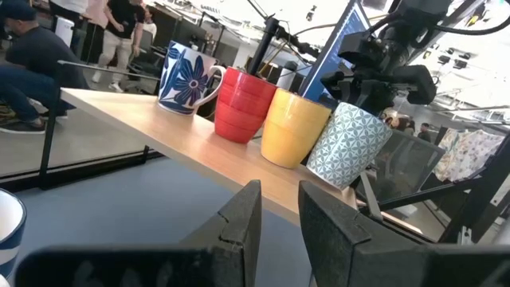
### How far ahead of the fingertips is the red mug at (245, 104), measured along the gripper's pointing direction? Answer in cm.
28.5 cm.

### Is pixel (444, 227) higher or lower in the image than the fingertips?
Lower.

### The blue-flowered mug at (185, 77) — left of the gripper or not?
Yes.

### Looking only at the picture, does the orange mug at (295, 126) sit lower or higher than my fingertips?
Higher.

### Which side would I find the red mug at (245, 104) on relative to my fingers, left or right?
Left.

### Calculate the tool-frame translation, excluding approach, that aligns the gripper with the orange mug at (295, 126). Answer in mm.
Right by 41 mm and down by 40 mm.

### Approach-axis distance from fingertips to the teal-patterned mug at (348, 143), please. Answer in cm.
21.7 cm.

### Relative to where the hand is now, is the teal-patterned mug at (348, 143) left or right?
Right.

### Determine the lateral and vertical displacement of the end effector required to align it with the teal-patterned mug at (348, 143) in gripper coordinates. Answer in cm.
Right by 10.7 cm and down by 5.5 cm.

